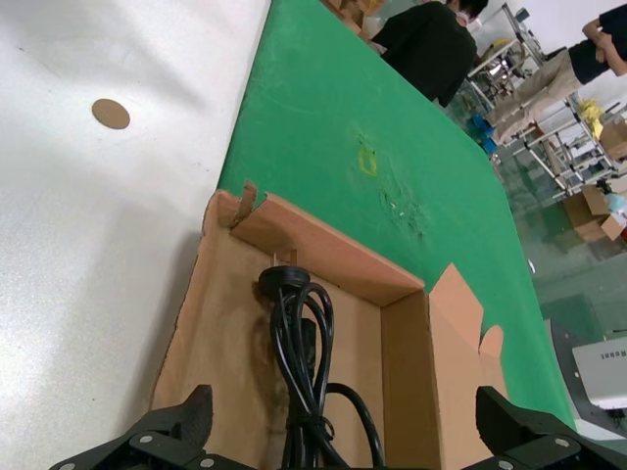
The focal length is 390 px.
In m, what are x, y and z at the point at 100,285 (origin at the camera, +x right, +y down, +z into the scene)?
(-0.128, 0.029, 0.226)

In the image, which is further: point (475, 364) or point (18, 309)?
point (475, 364)

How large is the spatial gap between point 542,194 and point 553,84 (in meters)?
1.44

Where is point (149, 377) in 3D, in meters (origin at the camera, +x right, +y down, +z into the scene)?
(-0.097, 0.082, 0.221)

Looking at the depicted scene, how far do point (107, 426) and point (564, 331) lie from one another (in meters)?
2.48

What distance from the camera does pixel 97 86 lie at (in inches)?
11.13

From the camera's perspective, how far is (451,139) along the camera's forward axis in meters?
0.73

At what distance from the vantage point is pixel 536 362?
0.55 meters

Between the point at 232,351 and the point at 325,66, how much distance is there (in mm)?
418

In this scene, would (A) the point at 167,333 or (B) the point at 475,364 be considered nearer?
(A) the point at 167,333

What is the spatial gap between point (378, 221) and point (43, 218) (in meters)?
0.32

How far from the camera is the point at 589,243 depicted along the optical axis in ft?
15.41

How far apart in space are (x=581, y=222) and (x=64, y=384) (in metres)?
5.56

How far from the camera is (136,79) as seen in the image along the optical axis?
30.9 cm

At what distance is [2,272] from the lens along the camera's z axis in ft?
0.65

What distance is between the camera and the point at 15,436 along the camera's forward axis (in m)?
0.17

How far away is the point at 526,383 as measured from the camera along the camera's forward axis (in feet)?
1.67

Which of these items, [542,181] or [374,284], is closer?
[374,284]

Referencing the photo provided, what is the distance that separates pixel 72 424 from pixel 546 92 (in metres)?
4.06

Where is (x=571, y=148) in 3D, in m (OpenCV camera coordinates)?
(3.194, -1.111, 4.738)

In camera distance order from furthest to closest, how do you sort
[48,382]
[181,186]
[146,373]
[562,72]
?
[562,72], [181,186], [146,373], [48,382]

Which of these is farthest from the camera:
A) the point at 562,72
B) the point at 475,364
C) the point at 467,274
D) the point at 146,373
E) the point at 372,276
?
the point at 562,72

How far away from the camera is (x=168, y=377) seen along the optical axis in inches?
7.32
